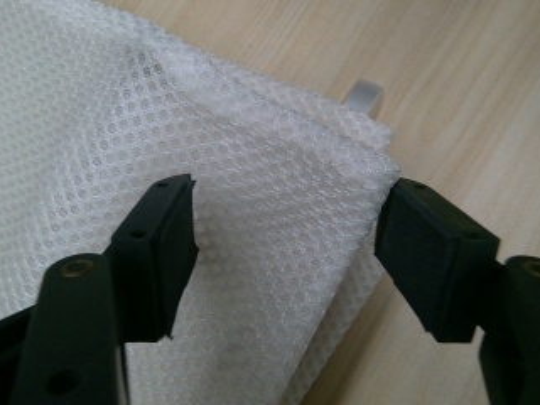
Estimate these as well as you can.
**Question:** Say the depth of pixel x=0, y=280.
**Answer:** ~14.4 centimetres

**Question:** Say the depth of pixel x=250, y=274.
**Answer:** ~11.7 centimetres

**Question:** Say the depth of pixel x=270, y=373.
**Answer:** ~11.0 centimetres

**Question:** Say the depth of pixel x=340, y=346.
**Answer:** ~13.2 centimetres

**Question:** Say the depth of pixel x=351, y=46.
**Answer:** ~15.6 centimetres

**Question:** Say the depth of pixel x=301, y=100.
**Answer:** ~13.1 centimetres

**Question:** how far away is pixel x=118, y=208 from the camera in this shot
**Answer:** ~13.2 centimetres

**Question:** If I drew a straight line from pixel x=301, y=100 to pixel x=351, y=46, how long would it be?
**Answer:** ~4.5 centimetres

